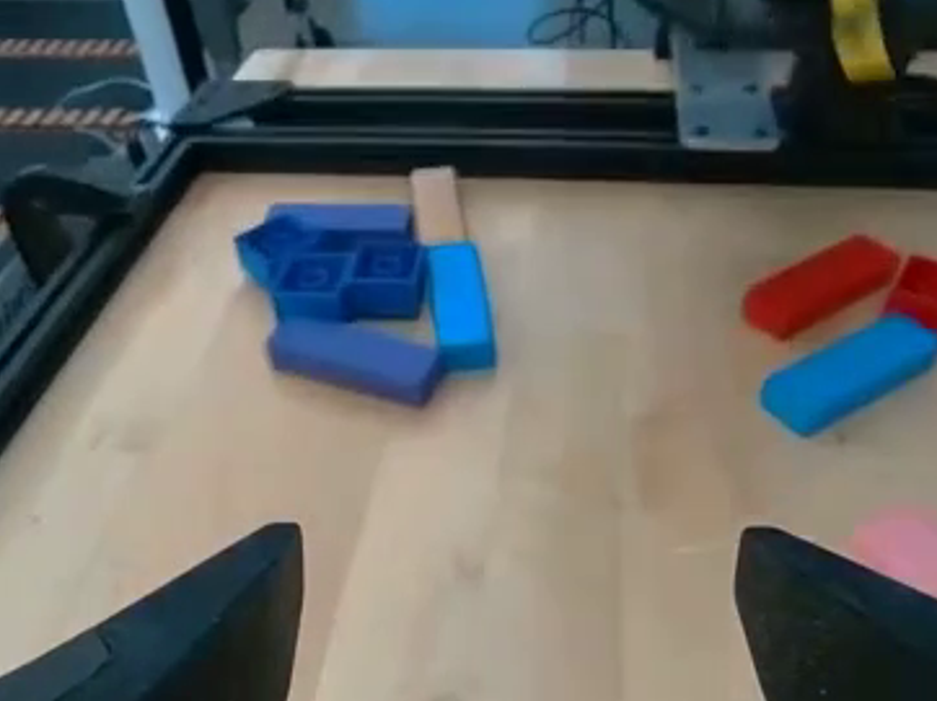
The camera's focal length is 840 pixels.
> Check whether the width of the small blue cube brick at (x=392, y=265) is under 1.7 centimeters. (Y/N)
N
